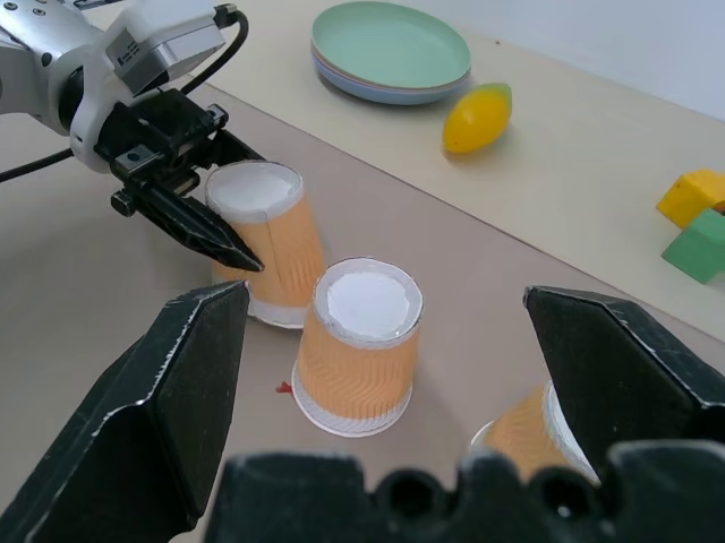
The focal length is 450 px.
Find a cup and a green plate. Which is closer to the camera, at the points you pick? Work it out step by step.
Cup: pixel (257, 195), depth: about 24.9 cm
Green plate: pixel (386, 44), depth: about 56.9 cm
Compare the depths: 24.9 < 56.9
Answer: cup
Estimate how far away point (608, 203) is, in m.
0.44
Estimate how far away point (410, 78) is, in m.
0.53
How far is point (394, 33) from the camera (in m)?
0.58
